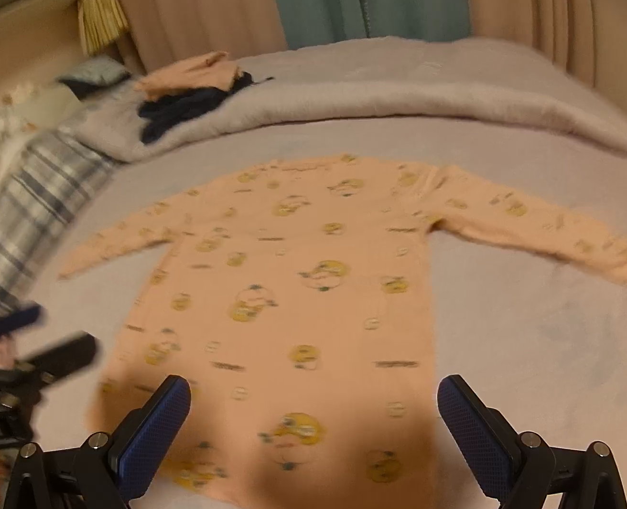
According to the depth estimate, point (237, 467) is 0.176 metres from the camera.
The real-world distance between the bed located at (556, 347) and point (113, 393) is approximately 0.449 metres.
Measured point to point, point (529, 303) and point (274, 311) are 0.250 metres apart.
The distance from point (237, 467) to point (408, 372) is 0.154 metres.
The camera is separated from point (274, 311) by 0.277 metres.
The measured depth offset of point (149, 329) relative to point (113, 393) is 0.054 metres.
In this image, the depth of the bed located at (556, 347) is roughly 0.186 metres.
